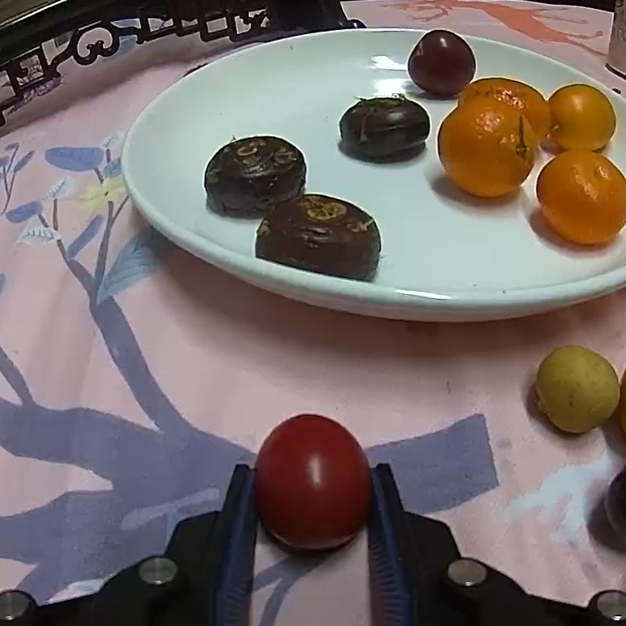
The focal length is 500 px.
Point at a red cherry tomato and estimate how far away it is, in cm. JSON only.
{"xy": [311, 471], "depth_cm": 10.8}
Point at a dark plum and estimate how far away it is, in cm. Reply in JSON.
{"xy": [441, 61], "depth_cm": 24.1}
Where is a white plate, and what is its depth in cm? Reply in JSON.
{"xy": [460, 255], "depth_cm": 17.4}
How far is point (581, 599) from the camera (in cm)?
10.2
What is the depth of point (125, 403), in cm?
15.1
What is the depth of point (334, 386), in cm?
15.1
